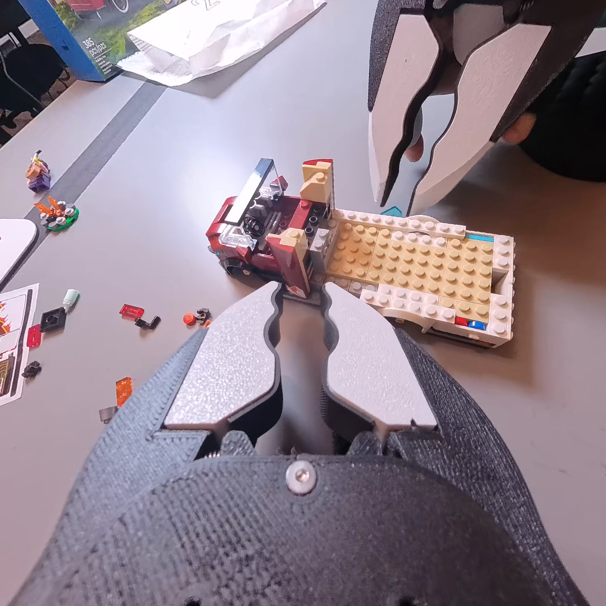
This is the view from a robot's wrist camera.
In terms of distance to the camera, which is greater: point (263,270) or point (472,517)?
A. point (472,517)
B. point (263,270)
B.

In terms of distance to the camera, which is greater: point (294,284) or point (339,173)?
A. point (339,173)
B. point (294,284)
A.

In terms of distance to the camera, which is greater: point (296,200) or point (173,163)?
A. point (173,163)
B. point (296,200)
A.

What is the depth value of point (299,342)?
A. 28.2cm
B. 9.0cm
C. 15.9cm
C.

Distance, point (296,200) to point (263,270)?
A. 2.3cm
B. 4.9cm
B.

